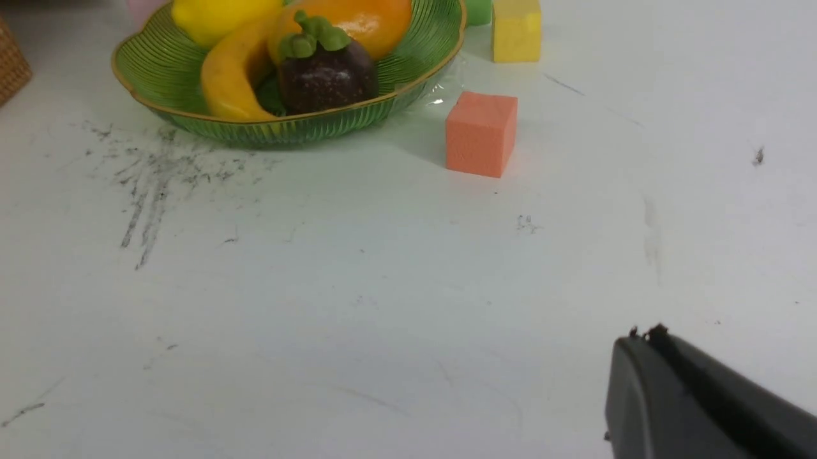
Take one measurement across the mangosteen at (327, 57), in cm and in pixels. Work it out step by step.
True span ≈ 5.6 cm
Edges: (279, 66), (366, 50)
Span in the image = √((366 − 279)² + (66 − 50)²) = 88 px
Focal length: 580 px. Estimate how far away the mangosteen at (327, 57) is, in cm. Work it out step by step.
Depth = focal length × true span ÷ span in the image = 580 × 5.6 ÷ 88 = 36.9 cm
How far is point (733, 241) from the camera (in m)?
0.298
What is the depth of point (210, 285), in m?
0.294
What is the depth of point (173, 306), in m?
0.285
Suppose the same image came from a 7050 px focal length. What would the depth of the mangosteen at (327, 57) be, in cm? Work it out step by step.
Depth = focal length × true span ÷ span in the image = 7050 × 5.6 ÷ 88 = 448.6 cm
